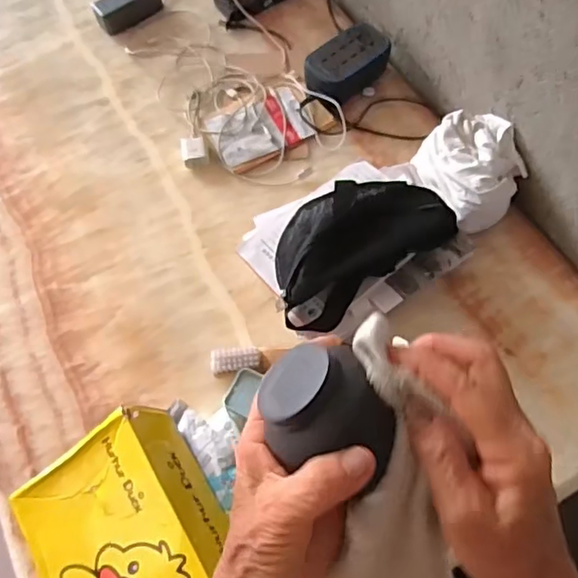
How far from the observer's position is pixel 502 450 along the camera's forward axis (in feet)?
0.834

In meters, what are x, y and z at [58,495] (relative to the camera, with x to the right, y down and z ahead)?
(-0.262, 0.235, 0.647)

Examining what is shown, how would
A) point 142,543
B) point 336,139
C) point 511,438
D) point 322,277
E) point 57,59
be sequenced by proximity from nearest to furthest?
point 511,438 → point 142,543 → point 322,277 → point 336,139 → point 57,59

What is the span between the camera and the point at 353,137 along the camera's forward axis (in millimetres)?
975

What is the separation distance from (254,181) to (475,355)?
2.372ft

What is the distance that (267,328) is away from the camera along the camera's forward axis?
2.800 feet

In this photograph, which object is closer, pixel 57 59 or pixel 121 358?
pixel 121 358

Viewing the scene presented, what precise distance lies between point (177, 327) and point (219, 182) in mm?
269

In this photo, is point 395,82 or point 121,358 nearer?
point 121,358

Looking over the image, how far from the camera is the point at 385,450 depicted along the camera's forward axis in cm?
27.0

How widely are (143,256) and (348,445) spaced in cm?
69.6

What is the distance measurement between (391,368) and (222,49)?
0.968 metres

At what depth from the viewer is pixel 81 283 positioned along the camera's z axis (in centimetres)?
89.4

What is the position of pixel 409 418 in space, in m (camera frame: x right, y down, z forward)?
(0.058, 0.062, 0.273)

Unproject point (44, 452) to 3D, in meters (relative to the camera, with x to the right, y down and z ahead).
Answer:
(-0.336, 0.225, 0.781)

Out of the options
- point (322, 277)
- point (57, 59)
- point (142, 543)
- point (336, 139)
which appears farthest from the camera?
point (57, 59)

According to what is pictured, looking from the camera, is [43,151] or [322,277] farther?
[43,151]

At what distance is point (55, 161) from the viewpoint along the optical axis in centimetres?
100.4

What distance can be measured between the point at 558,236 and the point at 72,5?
1051 millimetres

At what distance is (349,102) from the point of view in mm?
1007

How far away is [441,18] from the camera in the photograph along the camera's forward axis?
2.916ft

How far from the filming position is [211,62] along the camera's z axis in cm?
106.5

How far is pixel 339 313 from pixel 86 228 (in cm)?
44.6
